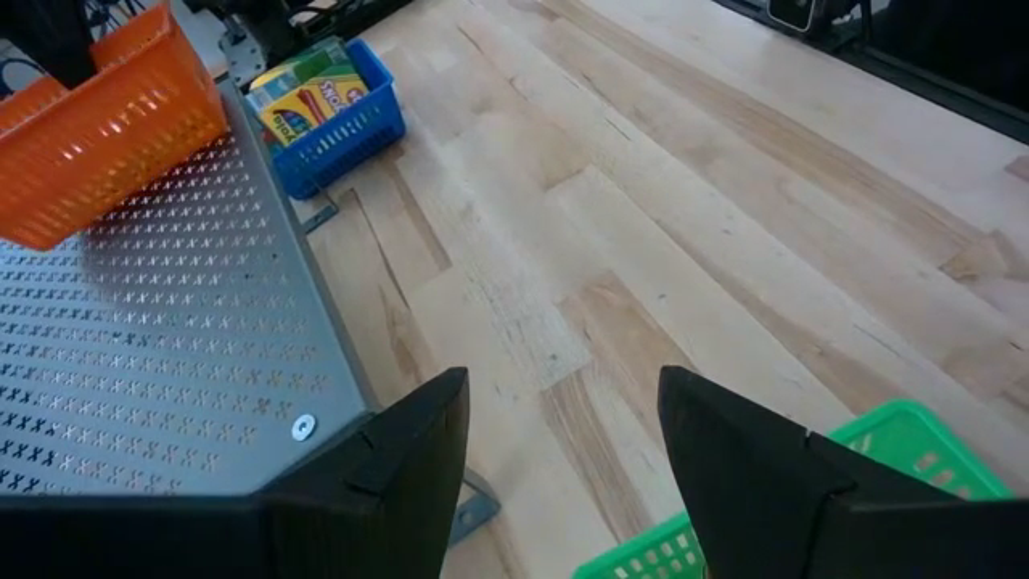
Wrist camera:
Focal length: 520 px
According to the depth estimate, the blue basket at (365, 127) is 18.5 inches from the camera.
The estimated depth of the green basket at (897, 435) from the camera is 8.0 inches.
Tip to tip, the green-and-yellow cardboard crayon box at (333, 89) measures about 3.7 inches.
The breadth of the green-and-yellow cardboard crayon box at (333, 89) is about 1.6 inches.
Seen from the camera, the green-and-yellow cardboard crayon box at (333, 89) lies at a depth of 18.7 inches.
